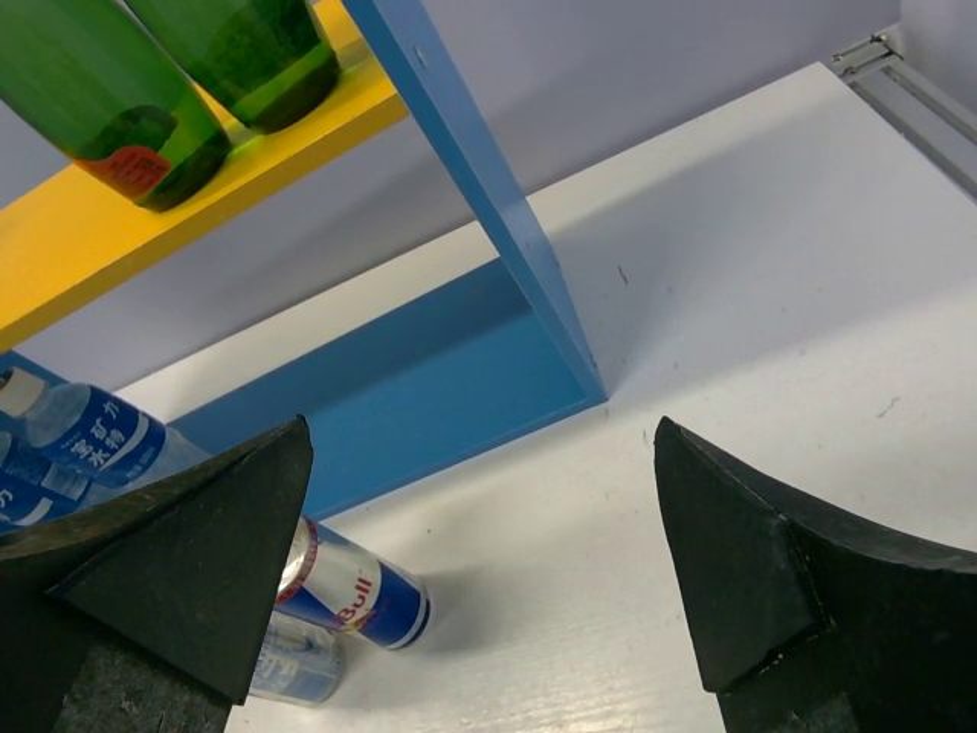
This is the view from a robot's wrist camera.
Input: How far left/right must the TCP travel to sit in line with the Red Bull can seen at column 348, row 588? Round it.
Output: 8 cm to the left
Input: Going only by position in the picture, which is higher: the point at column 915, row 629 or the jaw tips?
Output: the jaw tips
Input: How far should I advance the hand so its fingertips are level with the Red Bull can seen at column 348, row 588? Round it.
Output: ~4 cm
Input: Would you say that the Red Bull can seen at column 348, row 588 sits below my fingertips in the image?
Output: yes
